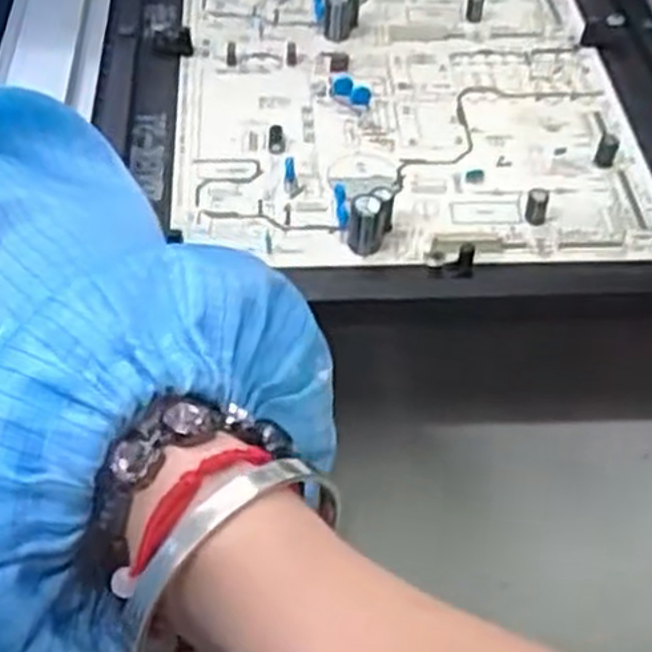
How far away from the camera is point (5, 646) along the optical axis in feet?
0.669

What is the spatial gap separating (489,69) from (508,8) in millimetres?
61

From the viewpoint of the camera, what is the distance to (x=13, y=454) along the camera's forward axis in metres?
0.201

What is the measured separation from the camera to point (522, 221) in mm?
375

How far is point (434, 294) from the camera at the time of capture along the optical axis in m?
0.337

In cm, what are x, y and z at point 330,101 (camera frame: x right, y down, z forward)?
(0.2, -10.0, 41.9)

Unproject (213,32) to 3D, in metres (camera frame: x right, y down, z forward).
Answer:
(-0.054, -0.142, 0.451)

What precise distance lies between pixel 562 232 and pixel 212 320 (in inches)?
7.47

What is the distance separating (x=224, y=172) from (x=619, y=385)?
19.6cm

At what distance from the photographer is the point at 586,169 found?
399mm

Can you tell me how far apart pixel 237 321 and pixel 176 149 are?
0.577ft

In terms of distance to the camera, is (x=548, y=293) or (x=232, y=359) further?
(x=548, y=293)

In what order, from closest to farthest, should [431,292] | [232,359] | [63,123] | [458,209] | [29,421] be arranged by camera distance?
[29,421] → [232,359] → [63,123] → [431,292] → [458,209]

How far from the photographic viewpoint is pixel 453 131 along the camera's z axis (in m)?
0.413

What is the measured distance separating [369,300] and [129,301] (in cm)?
12.7

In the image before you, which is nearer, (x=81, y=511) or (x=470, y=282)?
(x=81, y=511)

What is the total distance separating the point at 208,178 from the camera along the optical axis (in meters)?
0.384

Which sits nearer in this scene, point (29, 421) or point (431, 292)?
point (29, 421)

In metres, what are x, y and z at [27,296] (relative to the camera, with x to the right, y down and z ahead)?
(-0.076, -0.008, 0.237)

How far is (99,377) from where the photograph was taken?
20.9 cm

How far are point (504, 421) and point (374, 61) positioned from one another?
0.179 metres

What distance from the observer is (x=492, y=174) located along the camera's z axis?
394mm

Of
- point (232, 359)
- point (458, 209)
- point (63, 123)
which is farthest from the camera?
point (458, 209)
